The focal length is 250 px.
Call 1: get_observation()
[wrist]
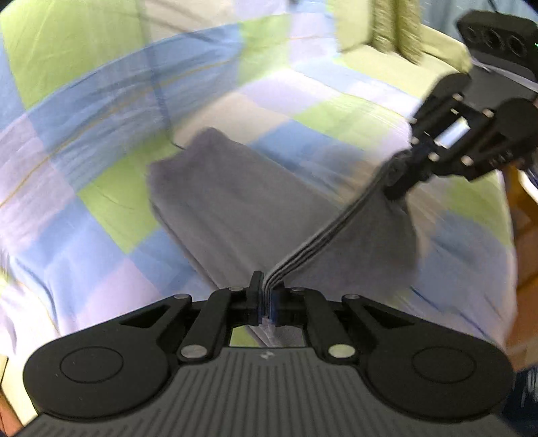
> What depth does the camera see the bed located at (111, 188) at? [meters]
0.302 metres.
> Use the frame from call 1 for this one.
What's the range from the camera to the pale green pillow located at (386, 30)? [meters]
0.710 metres.
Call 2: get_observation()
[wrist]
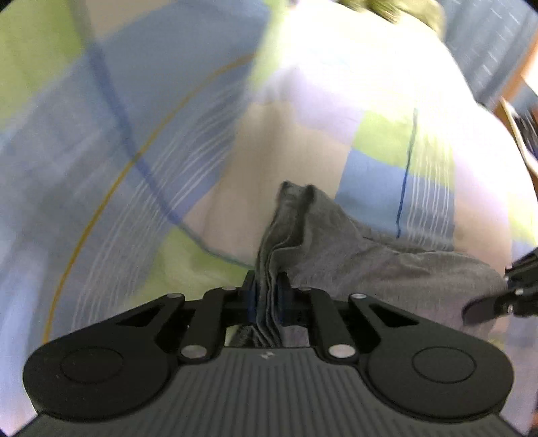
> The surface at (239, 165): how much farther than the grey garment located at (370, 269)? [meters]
0.030 metres.
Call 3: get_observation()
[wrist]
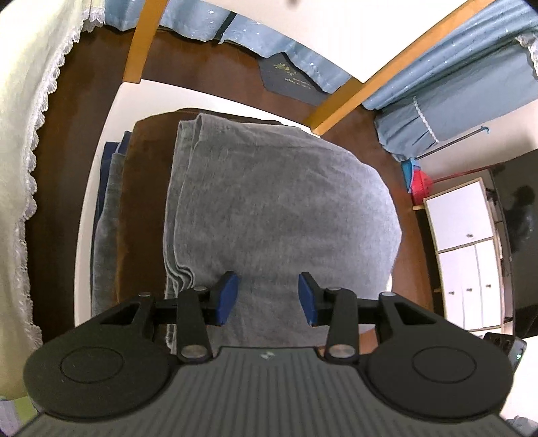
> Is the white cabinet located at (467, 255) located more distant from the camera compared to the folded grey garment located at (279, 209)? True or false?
True.
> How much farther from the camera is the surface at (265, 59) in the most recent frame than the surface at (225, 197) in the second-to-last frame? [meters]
0.888 metres.
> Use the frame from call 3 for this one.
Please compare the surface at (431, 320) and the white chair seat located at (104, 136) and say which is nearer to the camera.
The surface at (431, 320).
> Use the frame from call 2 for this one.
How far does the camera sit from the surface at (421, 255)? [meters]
0.183 metres.
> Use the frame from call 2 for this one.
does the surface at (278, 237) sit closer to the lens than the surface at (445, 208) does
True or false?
True.
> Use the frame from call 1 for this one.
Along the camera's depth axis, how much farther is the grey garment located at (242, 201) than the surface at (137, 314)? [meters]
0.224 metres.
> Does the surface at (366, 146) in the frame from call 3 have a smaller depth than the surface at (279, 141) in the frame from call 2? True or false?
False.
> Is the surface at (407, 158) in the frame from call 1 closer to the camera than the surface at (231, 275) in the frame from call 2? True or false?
False.
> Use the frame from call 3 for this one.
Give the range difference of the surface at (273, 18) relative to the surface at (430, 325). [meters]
0.180 metres.
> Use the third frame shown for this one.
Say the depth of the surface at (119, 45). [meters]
0.674 metres.
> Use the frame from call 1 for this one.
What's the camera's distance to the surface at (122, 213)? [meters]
0.296 metres.
